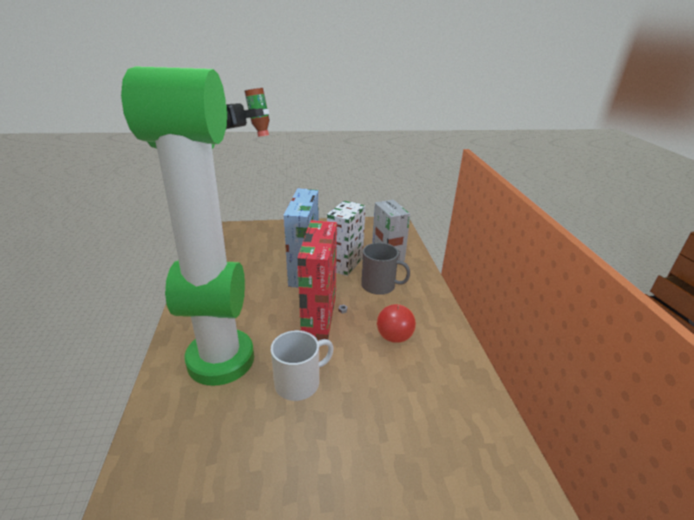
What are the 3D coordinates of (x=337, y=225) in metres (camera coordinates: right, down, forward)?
(-0.023, -0.086, 1.036)

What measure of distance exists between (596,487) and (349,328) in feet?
1.862

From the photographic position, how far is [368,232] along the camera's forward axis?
1.312 metres

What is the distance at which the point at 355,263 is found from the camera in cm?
113.0

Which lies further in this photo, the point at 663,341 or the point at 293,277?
the point at 293,277

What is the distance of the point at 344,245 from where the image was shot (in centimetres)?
105.6

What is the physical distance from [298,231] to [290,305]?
179 mm

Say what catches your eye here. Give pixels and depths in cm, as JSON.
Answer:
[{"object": "box", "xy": [349, 235], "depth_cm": 103.5}, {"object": "mug", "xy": [381, 270], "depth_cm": 99.8}, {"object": "bottle", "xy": [258, 101], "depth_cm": 104.4}]

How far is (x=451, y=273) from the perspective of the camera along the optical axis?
148.5cm

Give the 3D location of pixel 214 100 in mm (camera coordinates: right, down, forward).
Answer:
(-185, -223, 579)

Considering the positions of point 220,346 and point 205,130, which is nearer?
point 205,130

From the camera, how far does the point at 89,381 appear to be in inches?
71.25

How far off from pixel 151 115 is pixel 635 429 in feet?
2.925

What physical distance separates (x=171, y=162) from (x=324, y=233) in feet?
1.164

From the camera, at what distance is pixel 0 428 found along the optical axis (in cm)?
160.6

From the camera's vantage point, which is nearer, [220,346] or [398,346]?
[220,346]

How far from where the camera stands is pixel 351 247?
1.074 meters

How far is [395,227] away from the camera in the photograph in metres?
1.099
